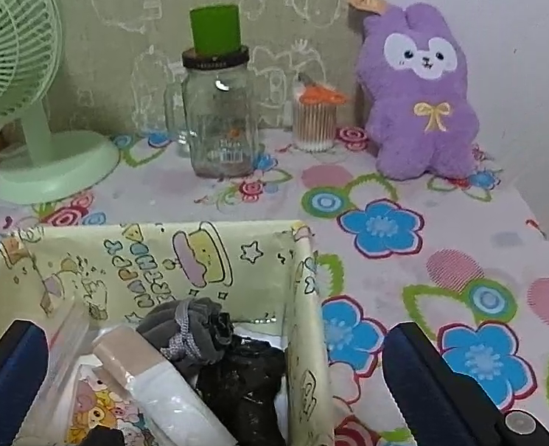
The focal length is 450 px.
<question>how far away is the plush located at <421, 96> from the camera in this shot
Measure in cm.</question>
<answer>47.1 centimetres</answer>
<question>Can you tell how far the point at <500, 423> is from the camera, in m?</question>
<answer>0.075 metres</answer>
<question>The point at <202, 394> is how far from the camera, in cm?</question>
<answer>23.9 centimetres</answer>
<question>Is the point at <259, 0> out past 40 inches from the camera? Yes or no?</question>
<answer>No</answer>
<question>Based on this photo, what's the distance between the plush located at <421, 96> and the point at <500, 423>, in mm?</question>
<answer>449 millimetres</answer>
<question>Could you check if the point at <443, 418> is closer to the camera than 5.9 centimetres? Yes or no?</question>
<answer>No</answer>
